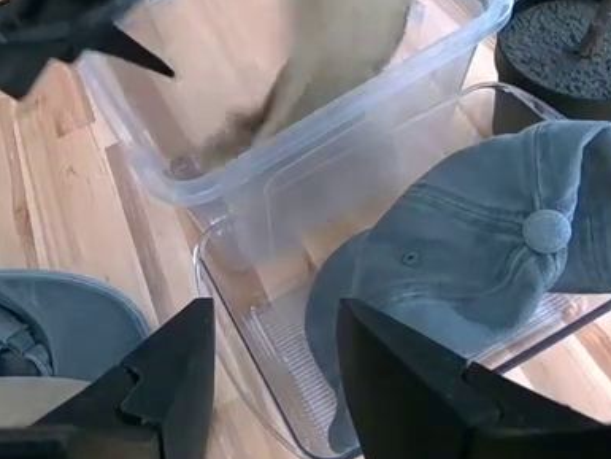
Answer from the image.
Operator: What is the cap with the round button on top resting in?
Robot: A clear plastic bin
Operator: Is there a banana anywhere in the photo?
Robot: No, there is no banana in view.
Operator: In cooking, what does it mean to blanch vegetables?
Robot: Boil briefly, then cool quickly
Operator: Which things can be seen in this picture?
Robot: Blue-grey caps, a blurry tan item, clear plastic bins, black gripper parts, a round dark object and a wooden surface.
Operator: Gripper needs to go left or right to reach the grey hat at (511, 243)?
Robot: Right.
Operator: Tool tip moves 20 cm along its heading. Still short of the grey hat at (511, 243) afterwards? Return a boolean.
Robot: False
